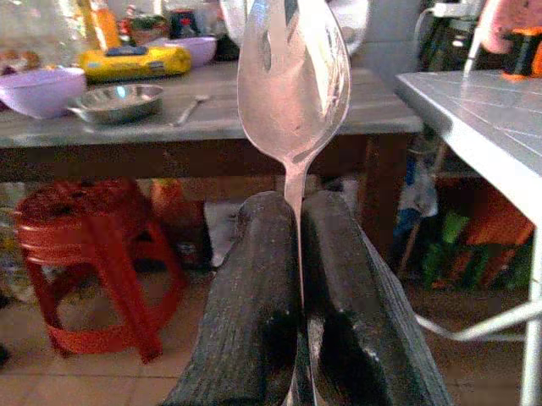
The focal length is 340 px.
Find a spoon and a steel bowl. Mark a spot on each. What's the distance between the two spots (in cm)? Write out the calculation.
Spoon: pixel (294, 63), depth: about 12.0 cm
Steel bowl: pixel (127, 109), depth: about 49.6 cm
Difference in the image plane: about 23.0 cm
Depth difference = 49.6 - 12.0 = 37.6 cm
Straight-line distance = sqrt(difference in the image plane^2 + depth difference^2) = sqrt(23.0^2 + 37.6^2) = 44.1 cm
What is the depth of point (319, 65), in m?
0.117
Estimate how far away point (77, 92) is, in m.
0.560
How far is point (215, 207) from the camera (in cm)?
107.5
